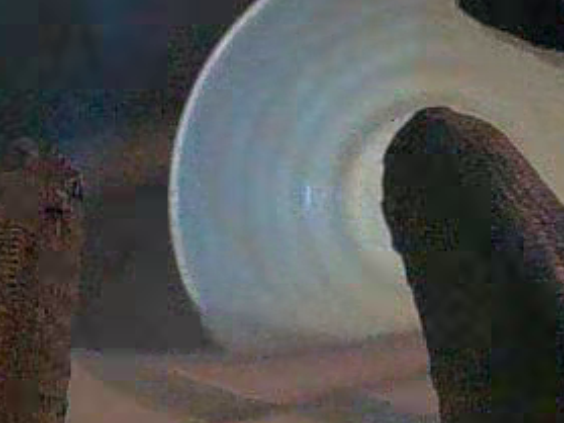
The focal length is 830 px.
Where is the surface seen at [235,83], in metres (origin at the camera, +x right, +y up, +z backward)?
(-0.018, 0.048, -0.309)

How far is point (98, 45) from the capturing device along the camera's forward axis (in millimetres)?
487

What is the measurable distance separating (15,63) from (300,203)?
0.214m

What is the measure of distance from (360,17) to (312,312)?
113mm

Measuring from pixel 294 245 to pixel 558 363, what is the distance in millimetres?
258

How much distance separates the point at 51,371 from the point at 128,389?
91mm

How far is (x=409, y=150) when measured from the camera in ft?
0.343

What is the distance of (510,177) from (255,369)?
0.330ft

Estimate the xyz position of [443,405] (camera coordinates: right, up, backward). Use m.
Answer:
(0.017, -0.020, -0.092)

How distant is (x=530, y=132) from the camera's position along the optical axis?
0.981 ft

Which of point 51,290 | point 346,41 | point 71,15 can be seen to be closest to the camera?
point 51,290

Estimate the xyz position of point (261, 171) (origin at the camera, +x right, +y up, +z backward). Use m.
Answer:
(-0.009, 0.016, -0.325)

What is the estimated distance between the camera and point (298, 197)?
32.9cm

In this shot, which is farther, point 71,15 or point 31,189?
point 71,15

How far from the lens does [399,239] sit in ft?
0.353

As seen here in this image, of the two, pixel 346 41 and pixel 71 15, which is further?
pixel 71 15

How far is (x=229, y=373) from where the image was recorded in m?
0.174

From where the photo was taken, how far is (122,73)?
19.85 inches

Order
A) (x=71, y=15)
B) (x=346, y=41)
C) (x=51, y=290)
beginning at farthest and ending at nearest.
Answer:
1. (x=71, y=15)
2. (x=346, y=41)
3. (x=51, y=290)

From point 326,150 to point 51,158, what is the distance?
0.235m

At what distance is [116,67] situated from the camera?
0.500m

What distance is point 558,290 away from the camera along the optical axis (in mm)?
72
